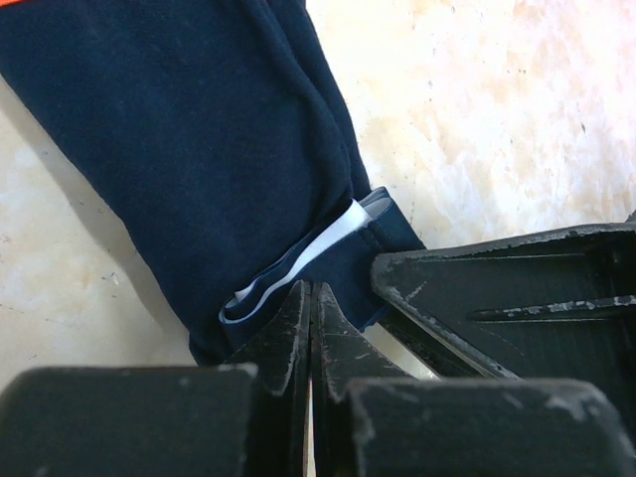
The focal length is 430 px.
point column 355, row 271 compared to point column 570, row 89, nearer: point column 355, row 271
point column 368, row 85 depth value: 19.5cm
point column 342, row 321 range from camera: 10.6cm
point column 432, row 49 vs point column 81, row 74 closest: point column 81, row 74
